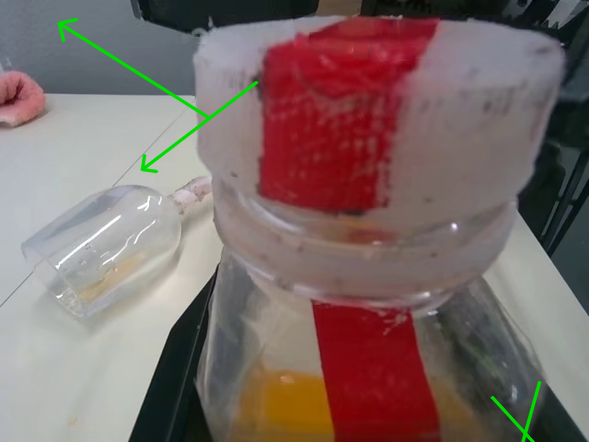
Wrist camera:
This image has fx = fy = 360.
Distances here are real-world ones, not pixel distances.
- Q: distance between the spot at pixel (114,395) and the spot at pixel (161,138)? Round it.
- The vector from the spot at pixel (114,395) to the spot at pixel (161,138) has a length of 36 cm.
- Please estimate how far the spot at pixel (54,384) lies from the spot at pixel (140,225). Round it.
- The segment joining the spot at pixel (54,384) and the spot at pixel (140,225) has a length of 11 cm.
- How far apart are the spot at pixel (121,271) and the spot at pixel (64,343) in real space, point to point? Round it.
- From the spot at pixel (121,271) to the spot at pixel (64,343) it is 6 cm.
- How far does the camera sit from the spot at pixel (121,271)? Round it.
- The camera is separated from the spot at pixel (121,271) by 24 cm.
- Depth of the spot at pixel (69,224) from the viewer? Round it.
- The spot at pixel (69,224) lies at roughly 23 cm from the camera.
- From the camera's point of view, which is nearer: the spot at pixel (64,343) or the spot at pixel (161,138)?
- Checking the spot at pixel (64,343) against the spot at pixel (161,138), the one with less depth is the spot at pixel (64,343).
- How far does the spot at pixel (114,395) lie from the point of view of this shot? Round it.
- Measured from the camera, the spot at pixel (114,395) is 21 cm away.
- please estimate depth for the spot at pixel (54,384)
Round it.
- The distance between the camera and the spot at pixel (54,384) comes out to 21 cm.
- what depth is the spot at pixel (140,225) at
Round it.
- The image puts the spot at pixel (140,225) at a depth of 24 cm.
